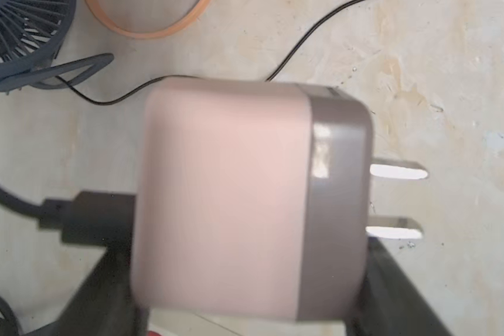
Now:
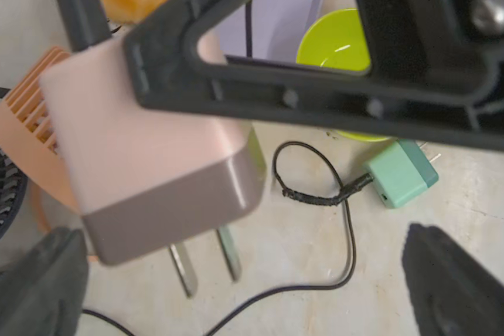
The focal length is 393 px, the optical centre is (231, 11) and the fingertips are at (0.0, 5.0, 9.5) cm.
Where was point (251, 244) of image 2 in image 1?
out of view
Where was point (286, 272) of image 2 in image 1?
out of view
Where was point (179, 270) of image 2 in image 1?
[240, 22]
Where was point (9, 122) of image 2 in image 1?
out of view
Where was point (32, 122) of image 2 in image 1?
out of view
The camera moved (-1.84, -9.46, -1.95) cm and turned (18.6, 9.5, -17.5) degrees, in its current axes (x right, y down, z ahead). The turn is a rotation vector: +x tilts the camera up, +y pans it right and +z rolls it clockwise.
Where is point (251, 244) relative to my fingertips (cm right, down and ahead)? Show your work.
Same point in image 1: out of view, so can't triangulate
Depth ≈ 32.5 cm
Right of the camera ≈ 1.6 cm
Down from the camera ≈ 18.0 cm
From the fingertips = (right, down, depth) − fingertips = (1.6, 18.0, 32.5) − (0.0, 5.0, 9.5) = (1.6, 13.0, 23.0) cm
Would the fingertips close on that exact spot? no
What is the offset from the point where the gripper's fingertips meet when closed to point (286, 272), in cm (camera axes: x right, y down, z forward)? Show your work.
Same point in image 1: out of view, so can't triangulate
Depth ≈ 31.5 cm
Right of the camera ≈ 4.4 cm
Down from the camera ≈ 19.5 cm
From the fingertips = (right, down, depth) − fingertips = (4.4, 19.5, 31.5) − (0.0, 5.0, 9.5) = (4.4, 14.5, 22.0) cm
Would the fingertips close on that exact spot? no
